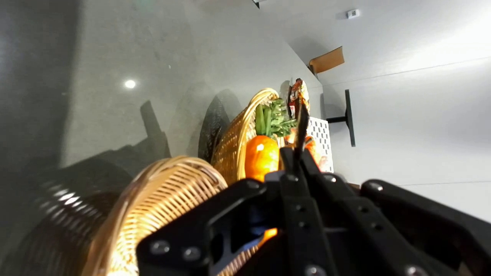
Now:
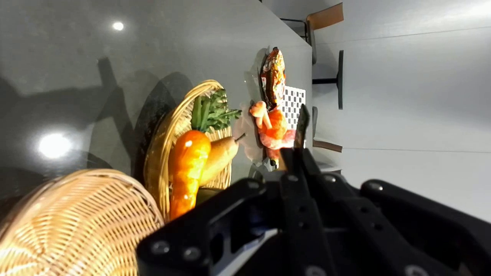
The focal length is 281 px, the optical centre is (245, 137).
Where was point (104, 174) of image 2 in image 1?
[197, 165]
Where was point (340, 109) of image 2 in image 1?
[353, 146]
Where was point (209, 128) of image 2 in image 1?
[273, 135]
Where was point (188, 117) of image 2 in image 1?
[252, 124]
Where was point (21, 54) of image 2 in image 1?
[113, 50]
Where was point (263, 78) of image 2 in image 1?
[291, 106]
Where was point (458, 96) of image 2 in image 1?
[471, 125]
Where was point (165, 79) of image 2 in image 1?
[220, 95]
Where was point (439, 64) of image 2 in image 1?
[445, 96]
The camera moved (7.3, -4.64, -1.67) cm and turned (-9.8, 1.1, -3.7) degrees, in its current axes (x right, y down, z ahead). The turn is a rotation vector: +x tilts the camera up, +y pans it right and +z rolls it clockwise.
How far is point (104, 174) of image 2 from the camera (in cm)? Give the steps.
Same point in image 1: (197, 165)
Lens distortion: small
With the camera's turn undone = (197, 165) rotated by (9.8, -1.1, 3.7) degrees = (191, 114)
Disparity in x = 191 - 104 = 87 px
Pixels from centre = 191 - 245 = -54 px
Depth = (focal length · move right - pixels from centre · move ahead) / disparity = (281 · 7.3 - (-54) · (-1.67)) / 87 = (2051.3 - 90.18) / 87 = 1961.12 / 87 = 22.5 cm
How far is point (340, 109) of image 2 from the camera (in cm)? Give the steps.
Same point in image 1: (353, 146)
Lens distortion: small
With the camera's turn undone = (353, 146) rotated by (9.8, -1.1, 3.7) degrees = (348, 105)
Disparity in x = 348 - 340 = 8 px, too small to triangulate
Depth by eye ≈ 315.6 cm
